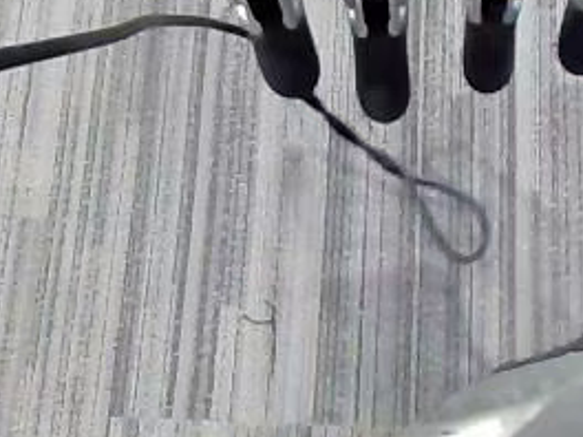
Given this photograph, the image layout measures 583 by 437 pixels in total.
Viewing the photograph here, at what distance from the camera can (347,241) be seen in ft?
2.012

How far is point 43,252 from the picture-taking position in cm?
73.1

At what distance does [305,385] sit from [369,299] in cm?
9.4

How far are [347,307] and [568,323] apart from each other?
0.633ft

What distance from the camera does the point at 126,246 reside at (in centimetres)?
69.9

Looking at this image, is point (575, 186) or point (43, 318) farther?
point (43, 318)

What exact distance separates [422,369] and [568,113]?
0.846ft

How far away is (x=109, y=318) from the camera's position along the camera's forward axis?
2.266ft

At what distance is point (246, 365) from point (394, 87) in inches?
18.99

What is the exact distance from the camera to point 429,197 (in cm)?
59.1

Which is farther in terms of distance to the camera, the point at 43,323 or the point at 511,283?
the point at 43,323

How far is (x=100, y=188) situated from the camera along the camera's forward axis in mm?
722

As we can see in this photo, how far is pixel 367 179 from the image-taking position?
24.25 inches

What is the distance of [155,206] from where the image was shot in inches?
27.35

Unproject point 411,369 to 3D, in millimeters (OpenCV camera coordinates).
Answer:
(104, 130, 570)

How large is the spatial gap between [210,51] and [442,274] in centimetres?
32.6

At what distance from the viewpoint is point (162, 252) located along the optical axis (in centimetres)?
68.3

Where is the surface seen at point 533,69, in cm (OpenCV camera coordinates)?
(21.8, -13.5, 57.5)

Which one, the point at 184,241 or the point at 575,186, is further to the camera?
the point at 184,241

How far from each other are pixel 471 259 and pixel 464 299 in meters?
0.035

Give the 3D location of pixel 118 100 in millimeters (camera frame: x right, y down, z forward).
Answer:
(-170, -121, 729)
